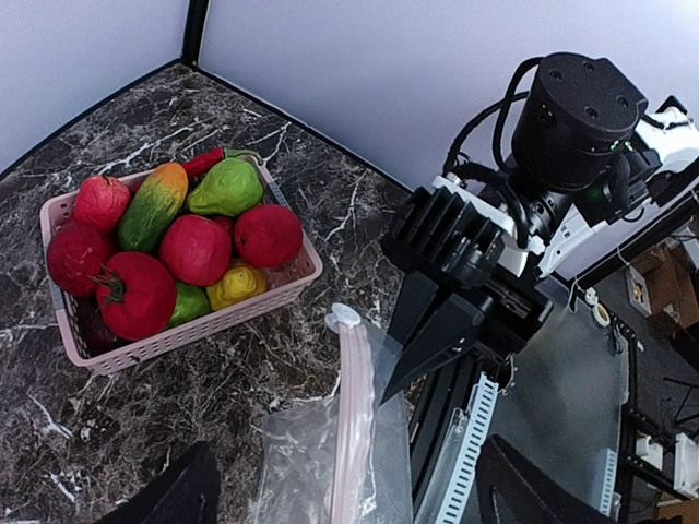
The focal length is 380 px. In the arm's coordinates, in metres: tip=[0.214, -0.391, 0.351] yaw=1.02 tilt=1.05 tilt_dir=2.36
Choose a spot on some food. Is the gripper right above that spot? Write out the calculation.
Food: pixel (158, 199)
Spot straight below the gripper: (236, 474)
Offset right in the picture: about -0.125 m
Offset up in the picture: about 0.245 m
Picture right, in the arm's axes = (cos(yaw), sin(yaw)) = (cos(1.02), sin(1.02)) = (0.523, 0.852)
Picture up, in the arm's axes = (-sin(yaw), cos(yaw)) = (-0.852, 0.523)
Move = offset right * picture right + offset up * picture up = -0.125 * (0.523, 0.852) + 0.245 * (-0.852, 0.523) = (-0.274, 0.022) m
New position = tip + move = (0.214, -0.391) + (-0.274, 0.022) = (-0.060, -0.369) m
Length of the move = sqrt((-0.274)^2 + 0.022^2) = 0.275 m
Lined up (within 0.02 m)? 0.275 >= 0.02, so no
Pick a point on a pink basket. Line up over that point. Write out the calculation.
Pink basket: pixel (113, 360)
Spot straight below the gripper: (236, 474)
Offset right in the picture: about -0.143 m
Offset up in the picture: about 0.093 m
Picture right, in the arm's axes = (cos(yaw), sin(yaw)) = (cos(1.02), sin(1.02)) = (0.523, 0.852)
Picture up, in the arm's axes = (-sin(yaw), cos(yaw)) = (-0.852, 0.523)
Move = offset right * picture right + offset up * picture up = -0.143 * (0.523, 0.852) + 0.093 * (-0.852, 0.523) = (-0.154, -0.073) m
New position = tip + move = (0.214, -0.391) + (-0.154, -0.073) = (0.060, -0.464) m
Length of the move = sqrt((-0.154)^2 + (-0.073)^2) = 0.170 m
Lined up before the move (within 0.02 m)? 0.170 >= 0.02, so no
